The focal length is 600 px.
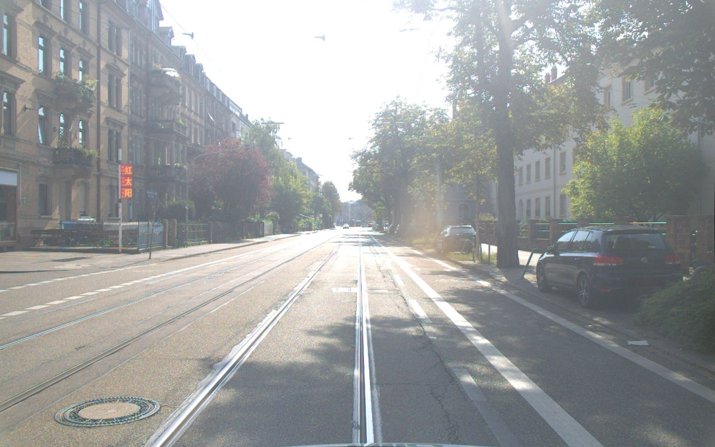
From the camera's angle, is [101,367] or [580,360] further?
[580,360]

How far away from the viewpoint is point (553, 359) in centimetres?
740

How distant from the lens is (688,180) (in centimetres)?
2604

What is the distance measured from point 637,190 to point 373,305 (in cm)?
1788

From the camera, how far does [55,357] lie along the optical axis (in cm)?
731

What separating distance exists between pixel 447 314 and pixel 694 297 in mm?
4073

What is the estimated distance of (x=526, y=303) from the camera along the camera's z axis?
12982 millimetres

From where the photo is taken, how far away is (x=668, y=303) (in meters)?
8.67

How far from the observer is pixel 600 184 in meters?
26.8

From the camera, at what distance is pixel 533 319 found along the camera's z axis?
10649 millimetres

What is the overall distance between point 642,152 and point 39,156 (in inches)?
1182

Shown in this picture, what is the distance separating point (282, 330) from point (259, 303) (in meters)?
3.46

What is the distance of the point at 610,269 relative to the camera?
10.7 meters

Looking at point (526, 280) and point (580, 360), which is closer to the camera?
point (580, 360)

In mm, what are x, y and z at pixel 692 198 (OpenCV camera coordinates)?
(14769, -914, 27017)

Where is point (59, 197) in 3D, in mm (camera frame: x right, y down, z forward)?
(-17913, -1238, 35485)

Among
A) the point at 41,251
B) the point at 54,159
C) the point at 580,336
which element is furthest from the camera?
the point at 54,159

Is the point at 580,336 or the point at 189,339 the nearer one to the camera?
the point at 189,339

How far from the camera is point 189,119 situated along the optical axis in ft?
200

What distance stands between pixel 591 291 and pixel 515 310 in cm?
147

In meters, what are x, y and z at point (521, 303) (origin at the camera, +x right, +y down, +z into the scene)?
(3.42, 1.72, 12.98)

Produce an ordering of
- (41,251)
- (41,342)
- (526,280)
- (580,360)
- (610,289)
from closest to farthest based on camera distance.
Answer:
1. (580,360)
2. (41,342)
3. (610,289)
4. (526,280)
5. (41,251)

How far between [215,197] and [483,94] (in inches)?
1455
